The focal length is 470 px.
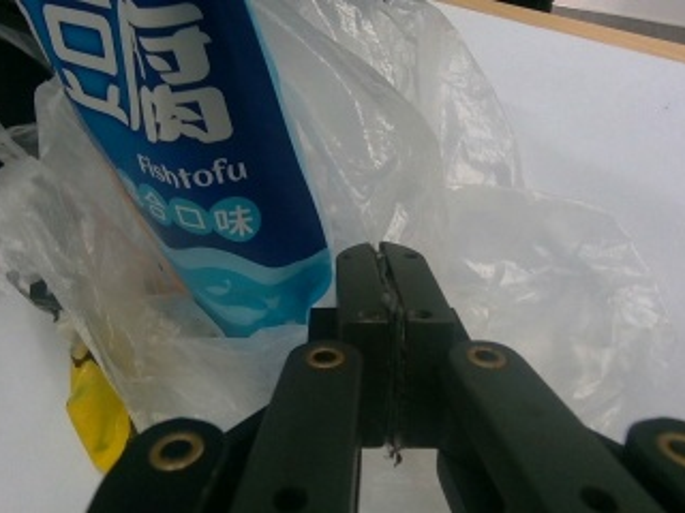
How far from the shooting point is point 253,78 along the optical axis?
0.362 ft

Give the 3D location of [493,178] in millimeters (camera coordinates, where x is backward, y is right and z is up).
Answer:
(-245, 79, 41)

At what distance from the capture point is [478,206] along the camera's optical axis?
23.3 centimetres

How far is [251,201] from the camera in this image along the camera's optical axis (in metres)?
0.14

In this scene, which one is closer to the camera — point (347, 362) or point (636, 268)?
point (347, 362)

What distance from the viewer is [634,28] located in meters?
1.51

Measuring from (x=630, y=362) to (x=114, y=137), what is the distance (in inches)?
8.17

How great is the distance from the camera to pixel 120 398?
0.20 metres

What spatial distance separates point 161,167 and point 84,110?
0.136ft

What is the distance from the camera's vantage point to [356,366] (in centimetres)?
7.1

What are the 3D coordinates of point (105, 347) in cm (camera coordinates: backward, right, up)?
(-20.0, -10.3, -4.0)

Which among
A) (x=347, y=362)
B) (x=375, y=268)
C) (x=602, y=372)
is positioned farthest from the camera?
(x=602, y=372)

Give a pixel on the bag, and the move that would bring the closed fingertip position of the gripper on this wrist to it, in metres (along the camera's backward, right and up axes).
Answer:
(527, 266), offset (-0.100, 0.077, 0.004)

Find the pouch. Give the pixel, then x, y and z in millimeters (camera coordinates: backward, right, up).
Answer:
[185, 137], at (-120, -41, 31)

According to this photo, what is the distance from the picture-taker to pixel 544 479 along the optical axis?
0.05m

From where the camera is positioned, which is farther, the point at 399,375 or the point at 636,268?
the point at 636,268

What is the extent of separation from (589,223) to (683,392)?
8.0 centimetres

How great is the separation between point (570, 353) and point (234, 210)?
0.477 feet

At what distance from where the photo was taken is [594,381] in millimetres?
183
